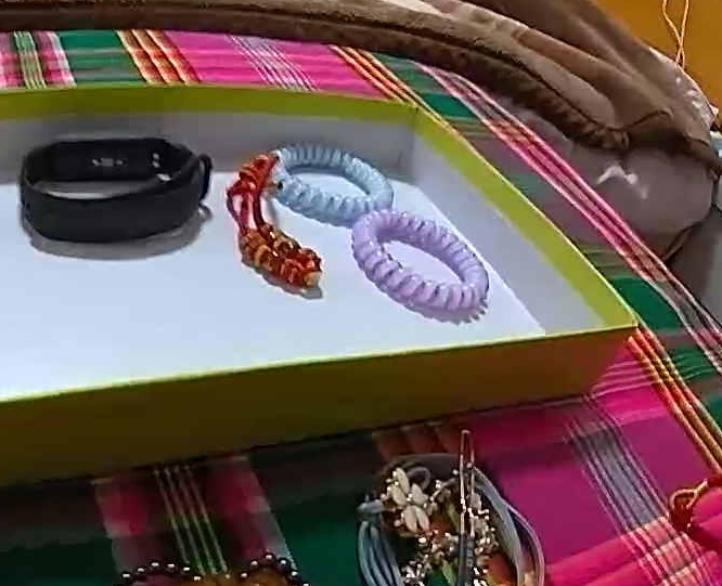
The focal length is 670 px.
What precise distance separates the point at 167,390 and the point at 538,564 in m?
0.106

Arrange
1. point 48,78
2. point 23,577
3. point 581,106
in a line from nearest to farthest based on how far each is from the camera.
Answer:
point 23,577
point 48,78
point 581,106

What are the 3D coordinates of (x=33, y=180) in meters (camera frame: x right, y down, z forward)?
(-0.112, -0.045, 0.214)

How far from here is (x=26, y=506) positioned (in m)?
0.127

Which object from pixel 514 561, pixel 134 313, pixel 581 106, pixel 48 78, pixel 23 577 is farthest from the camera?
pixel 581 106

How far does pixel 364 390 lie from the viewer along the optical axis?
0.529 feet

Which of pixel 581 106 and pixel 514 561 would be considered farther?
pixel 581 106

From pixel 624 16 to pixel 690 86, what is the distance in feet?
1.021

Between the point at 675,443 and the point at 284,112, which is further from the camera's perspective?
the point at 284,112

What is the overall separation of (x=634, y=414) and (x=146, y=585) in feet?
0.623

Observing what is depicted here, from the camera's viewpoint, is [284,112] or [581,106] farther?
[581,106]

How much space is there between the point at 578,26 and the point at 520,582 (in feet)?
3.254

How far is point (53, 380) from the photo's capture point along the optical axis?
0.154 metres

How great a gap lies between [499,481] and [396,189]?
0.514 feet

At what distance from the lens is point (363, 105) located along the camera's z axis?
295 millimetres

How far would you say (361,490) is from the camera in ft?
0.538

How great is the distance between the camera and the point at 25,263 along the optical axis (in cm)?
18.5

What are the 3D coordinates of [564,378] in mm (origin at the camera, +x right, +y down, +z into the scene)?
(67, 25, 212)

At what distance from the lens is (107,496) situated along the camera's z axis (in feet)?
0.448

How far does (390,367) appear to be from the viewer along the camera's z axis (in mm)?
158

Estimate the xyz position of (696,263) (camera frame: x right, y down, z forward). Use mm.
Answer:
(528, -73, 957)

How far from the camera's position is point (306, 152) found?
0.939ft

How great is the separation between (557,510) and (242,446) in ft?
0.312
